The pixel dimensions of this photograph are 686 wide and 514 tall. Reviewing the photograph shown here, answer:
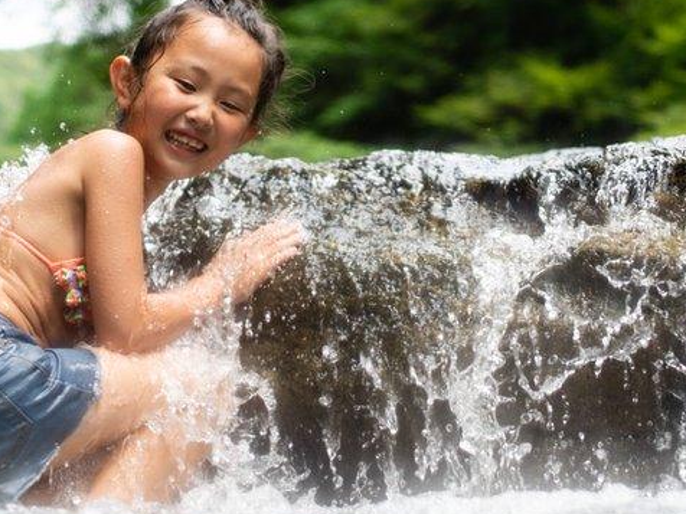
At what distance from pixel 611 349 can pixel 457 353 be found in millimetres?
390

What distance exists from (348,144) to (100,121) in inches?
448

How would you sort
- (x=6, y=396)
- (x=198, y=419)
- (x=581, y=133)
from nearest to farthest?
(x=6, y=396)
(x=198, y=419)
(x=581, y=133)

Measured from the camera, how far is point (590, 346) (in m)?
2.72

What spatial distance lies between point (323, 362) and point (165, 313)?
589 mm

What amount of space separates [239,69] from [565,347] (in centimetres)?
109

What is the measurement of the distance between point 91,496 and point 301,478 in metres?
0.75

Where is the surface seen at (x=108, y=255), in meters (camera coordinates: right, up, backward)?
(-0.49, 0.00, -2.23)

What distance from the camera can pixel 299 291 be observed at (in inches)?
112

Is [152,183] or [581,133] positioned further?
[581,133]

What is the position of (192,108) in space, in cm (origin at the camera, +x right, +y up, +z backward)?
(-36, 36, -254)

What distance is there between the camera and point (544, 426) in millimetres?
2729

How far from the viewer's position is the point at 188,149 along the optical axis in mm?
2574

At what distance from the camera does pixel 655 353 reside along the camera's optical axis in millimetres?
2686

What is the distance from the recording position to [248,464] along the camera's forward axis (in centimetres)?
272

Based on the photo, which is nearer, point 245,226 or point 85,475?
point 85,475

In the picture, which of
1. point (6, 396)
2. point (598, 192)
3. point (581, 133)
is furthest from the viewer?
point (581, 133)

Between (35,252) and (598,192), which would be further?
(598,192)

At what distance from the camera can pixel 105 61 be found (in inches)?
614

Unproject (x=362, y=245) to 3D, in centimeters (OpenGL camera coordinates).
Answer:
(5, 3, -291)

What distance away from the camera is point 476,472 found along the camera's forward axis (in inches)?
107

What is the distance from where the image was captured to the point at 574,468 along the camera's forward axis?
2.70m

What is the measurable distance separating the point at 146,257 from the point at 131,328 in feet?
2.96
